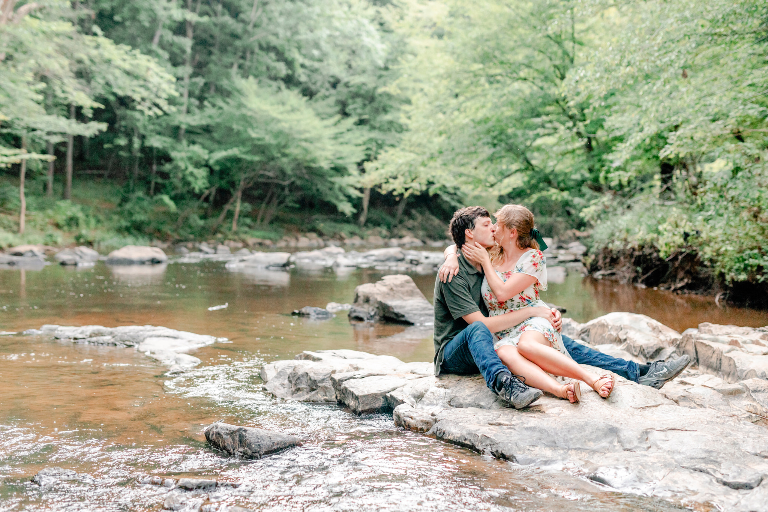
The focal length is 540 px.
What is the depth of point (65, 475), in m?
2.756
